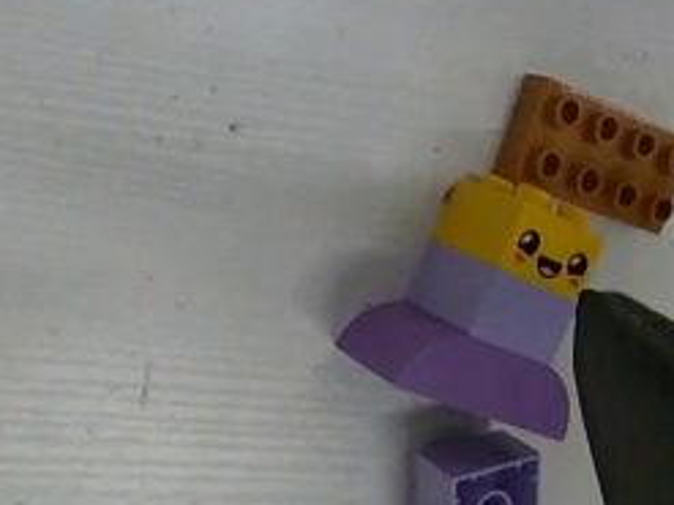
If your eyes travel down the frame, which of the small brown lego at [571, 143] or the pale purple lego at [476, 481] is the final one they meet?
the pale purple lego
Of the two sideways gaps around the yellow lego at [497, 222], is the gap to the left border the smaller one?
no
